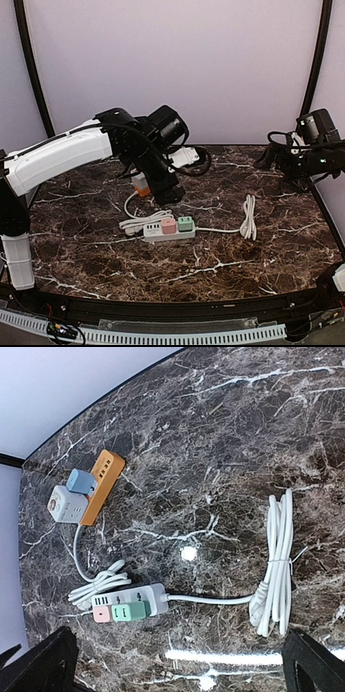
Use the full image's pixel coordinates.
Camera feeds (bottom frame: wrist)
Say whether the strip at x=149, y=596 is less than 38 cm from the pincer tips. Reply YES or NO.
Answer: YES
